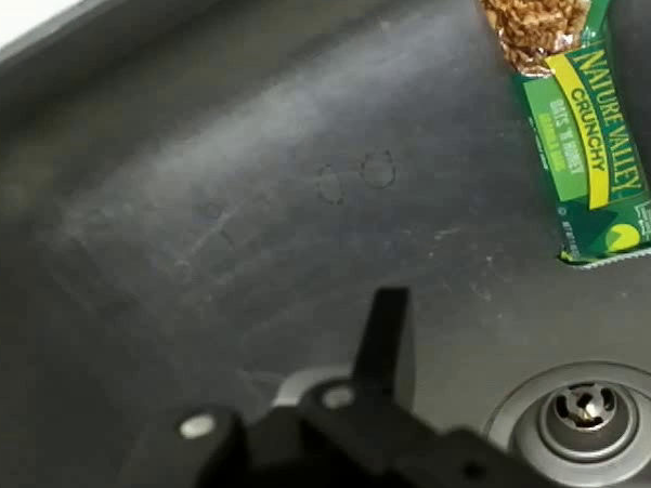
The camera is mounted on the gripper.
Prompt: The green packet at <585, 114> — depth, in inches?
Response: 12.3 inches.

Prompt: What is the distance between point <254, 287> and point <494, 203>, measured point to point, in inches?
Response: 4.7 inches.

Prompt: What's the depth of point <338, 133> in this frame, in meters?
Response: 0.350 meters.

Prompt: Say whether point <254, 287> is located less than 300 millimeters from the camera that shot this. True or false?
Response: False.

